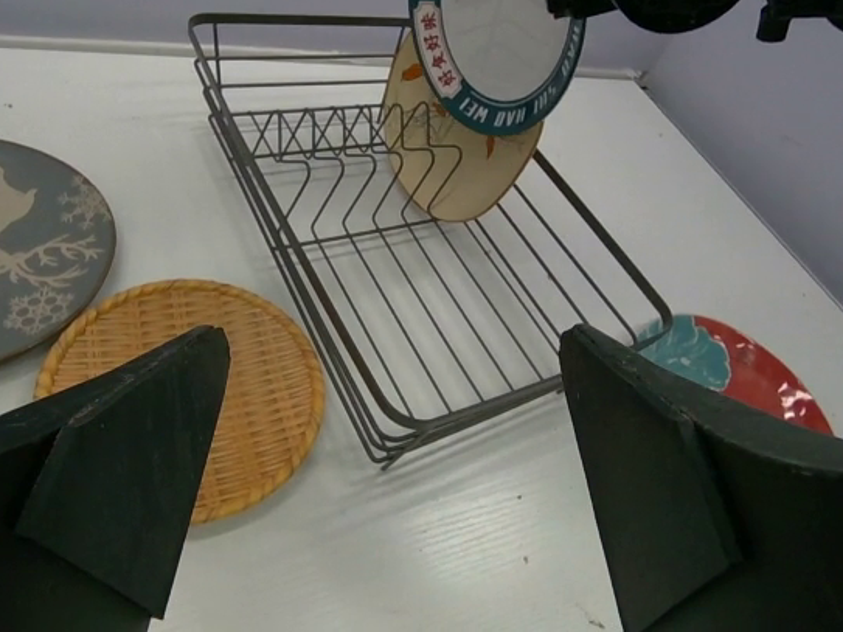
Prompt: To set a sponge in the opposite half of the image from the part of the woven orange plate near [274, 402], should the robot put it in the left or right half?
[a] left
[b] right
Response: [b]

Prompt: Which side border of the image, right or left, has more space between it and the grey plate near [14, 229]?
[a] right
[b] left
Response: [a]

